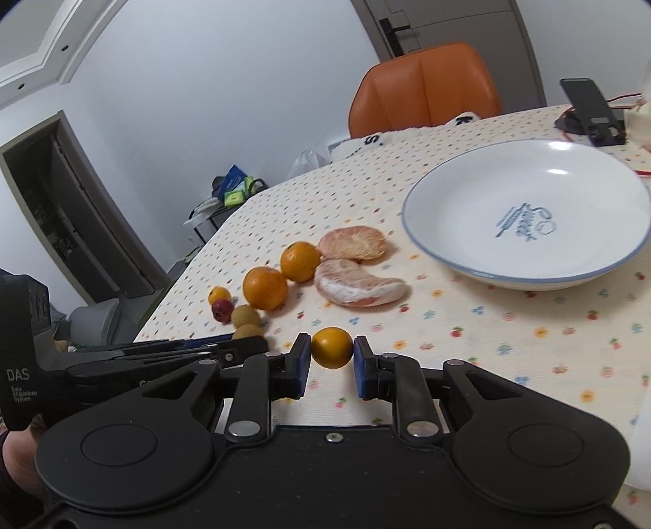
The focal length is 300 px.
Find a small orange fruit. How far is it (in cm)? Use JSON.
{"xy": [263, 285], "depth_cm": 25.6}
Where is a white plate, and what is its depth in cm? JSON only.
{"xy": [527, 213], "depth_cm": 21.6}
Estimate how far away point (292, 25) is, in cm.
129.3
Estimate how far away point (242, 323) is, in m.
0.241
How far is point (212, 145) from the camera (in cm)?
187.2
